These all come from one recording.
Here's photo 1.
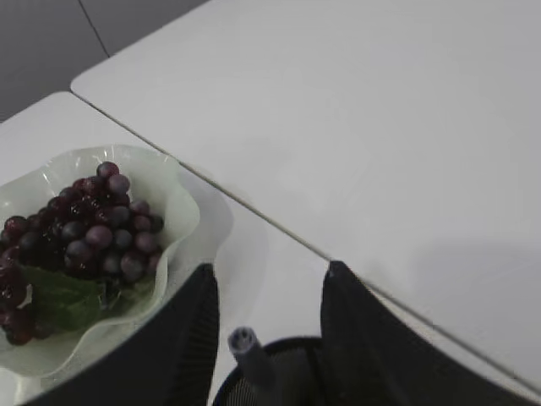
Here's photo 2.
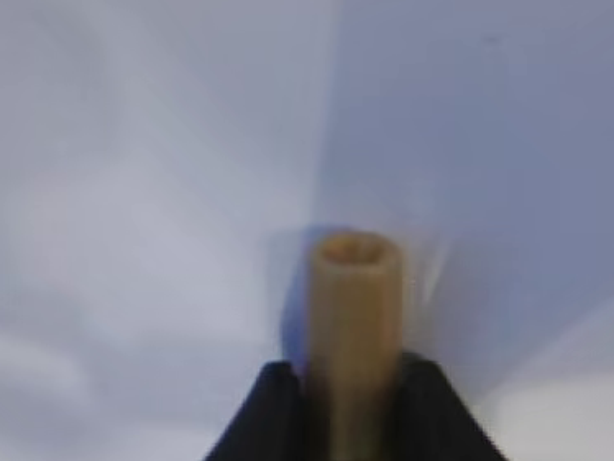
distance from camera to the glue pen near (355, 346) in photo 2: 10.5 cm
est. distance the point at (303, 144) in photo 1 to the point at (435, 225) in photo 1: 15.8 cm
